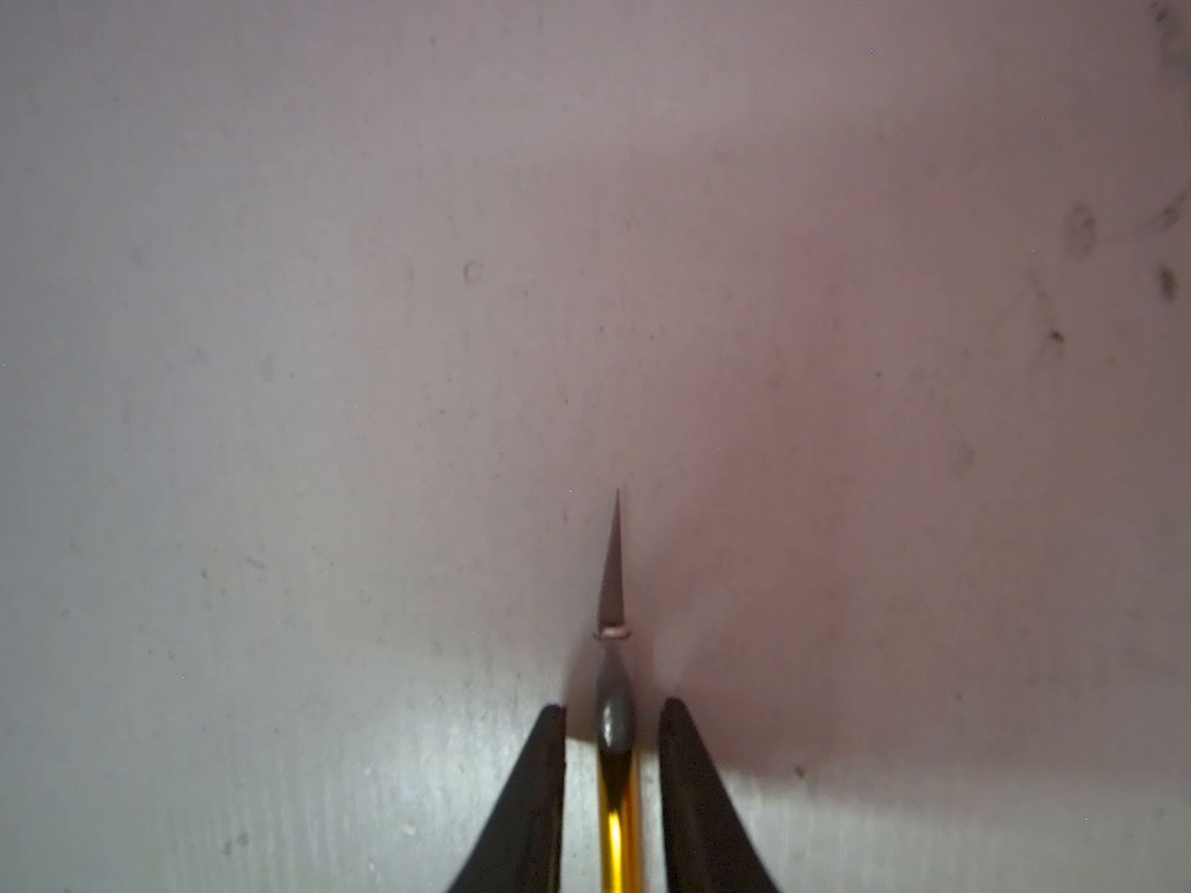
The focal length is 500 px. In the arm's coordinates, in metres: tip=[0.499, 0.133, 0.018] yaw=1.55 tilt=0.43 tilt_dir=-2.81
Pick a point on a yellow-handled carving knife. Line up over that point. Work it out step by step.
Yellow-handled carving knife: at (616, 789)
Going straight down, the gripper lands at: (618, 730)
Gap right in the picture ≈ 0.000 m
Gap up in the picture ≈ -0.009 m
Picture right, in the arm's axes = (cos(yaw), sin(yaw)) = (cos(1.55), sin(1.55)) = (0.021, 1.000)
Picture up, in the arm's axes = (-sin(yaw), cos(yaw)) = (-1.000, 0.021)
Move = gap right · picture right + gap up · picture up = 0.000 · (0.021, 1.000) + (-0.009) · (-1.000, 0.021) = (0.009, 0.000) m
Target = tip + move = (0.499, 0.133) + (0.009, 0.000) = (0.508, 0.133) m
Distance to move = √(0.009² + 0.000²) = 0.009 m
Lined up before moving (within 0.02 m)? 0.009 < 0.02, so yes
